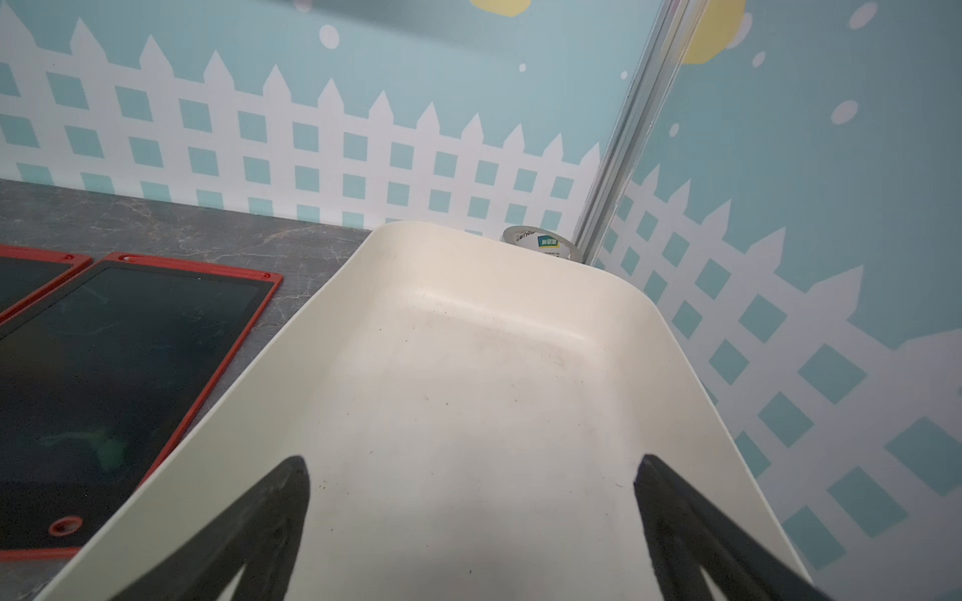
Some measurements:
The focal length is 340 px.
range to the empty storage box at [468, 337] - 32.4 centimetres.
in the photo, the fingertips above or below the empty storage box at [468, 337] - Below.
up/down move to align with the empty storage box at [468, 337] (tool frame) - 9.3 centimetres down.
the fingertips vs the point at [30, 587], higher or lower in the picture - Higher.
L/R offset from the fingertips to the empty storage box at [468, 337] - 0.7 centimetres left.
